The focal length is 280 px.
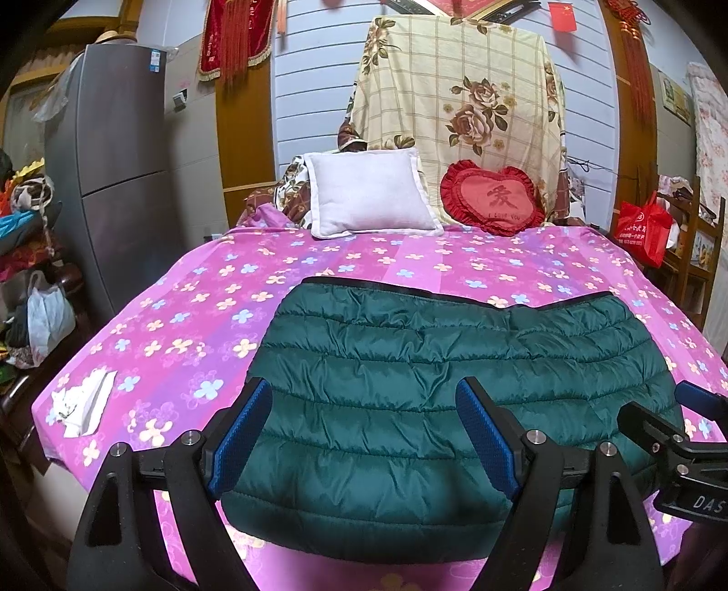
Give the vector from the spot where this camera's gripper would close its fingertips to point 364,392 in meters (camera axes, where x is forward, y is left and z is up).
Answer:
(0.071, 0.000, -0.030)

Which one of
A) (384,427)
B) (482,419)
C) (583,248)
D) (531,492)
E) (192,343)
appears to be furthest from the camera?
(583,248)

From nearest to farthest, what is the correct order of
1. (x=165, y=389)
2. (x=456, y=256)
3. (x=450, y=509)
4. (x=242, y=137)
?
1. (x=450, y=509)
2. (x=165, y=389)
3. (x=456, y=256)
4. (x=242, y=137)

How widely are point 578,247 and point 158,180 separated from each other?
5.876ft

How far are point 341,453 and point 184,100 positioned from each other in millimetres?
1853

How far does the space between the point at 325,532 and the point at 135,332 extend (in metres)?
0.512

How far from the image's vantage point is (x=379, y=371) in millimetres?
213

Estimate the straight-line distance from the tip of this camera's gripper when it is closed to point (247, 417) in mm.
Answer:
60

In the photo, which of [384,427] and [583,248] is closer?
[384,427]

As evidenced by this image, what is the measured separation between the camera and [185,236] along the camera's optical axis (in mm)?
1492

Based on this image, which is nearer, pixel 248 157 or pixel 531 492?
pixel 531 492

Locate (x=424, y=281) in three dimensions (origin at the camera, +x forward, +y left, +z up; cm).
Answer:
(54.8, -11.9, 4.7)

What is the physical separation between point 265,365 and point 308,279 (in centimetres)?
11.7

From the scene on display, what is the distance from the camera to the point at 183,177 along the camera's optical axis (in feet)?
4.266

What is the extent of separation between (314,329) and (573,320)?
29.1cm

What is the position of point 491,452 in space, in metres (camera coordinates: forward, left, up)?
(0.075, -0.041, -0.048)

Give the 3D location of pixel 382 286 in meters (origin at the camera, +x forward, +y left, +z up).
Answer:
(0.287, -0.019, 0.019)

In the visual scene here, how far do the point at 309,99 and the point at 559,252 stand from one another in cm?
121.9

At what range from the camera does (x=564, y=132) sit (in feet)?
2.429

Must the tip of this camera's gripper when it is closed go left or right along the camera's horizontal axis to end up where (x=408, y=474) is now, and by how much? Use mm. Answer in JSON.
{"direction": "right", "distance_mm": 27}

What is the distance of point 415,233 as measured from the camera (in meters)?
0.832

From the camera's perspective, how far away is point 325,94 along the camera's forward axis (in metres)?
1.009

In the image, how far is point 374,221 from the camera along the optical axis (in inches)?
32.60

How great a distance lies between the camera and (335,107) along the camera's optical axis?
1040 millimetres

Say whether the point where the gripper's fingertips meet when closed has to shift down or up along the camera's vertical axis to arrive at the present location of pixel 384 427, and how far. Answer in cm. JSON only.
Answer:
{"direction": "down", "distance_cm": 4.7}

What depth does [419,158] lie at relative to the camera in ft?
3.173

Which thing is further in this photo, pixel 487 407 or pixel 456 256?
pixel 456 256
